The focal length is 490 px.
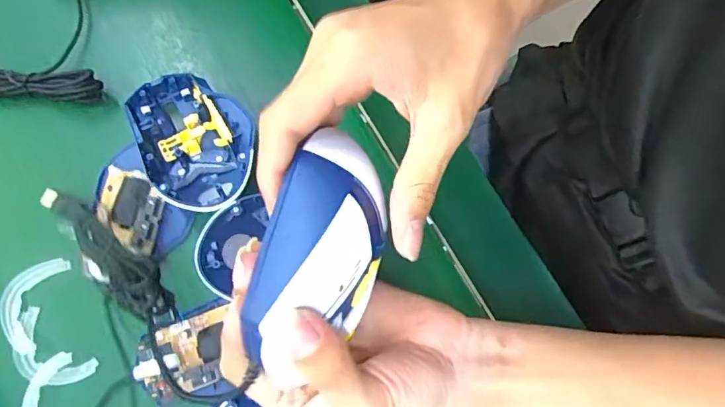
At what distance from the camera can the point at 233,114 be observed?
13.35 inches

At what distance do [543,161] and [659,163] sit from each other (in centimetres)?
11.1

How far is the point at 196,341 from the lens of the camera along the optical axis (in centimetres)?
32.9

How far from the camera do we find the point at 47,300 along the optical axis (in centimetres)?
34.1

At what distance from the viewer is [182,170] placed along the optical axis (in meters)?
0.348

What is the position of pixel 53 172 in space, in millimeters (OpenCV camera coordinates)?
(-247, -25, 394)

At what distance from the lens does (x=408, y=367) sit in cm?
22.3

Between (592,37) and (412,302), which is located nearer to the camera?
(412,302)

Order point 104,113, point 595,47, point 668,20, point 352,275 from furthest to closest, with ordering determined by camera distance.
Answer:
1. point 104,113
2. point 595,47
3. point 668,20
4. point 352,275

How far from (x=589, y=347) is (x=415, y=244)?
0.131 meters

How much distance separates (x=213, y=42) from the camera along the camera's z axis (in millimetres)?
396

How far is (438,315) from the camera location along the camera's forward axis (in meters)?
0.251

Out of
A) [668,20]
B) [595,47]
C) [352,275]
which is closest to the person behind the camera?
[352,275]

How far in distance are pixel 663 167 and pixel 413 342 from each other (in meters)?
0.166

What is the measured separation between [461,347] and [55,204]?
0.292 meters

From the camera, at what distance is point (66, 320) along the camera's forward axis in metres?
0.337

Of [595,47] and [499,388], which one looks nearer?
[499,388]

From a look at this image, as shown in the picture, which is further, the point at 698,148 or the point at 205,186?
the point at 205,186

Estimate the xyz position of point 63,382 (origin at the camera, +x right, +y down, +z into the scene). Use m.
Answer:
(-0.196, 0.118, 0.325)

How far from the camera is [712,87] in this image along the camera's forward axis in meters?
0.227

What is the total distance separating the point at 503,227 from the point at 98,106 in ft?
1.040

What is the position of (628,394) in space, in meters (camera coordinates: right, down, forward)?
(0.135, 0.097, 0.252)

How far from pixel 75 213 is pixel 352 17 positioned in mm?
252
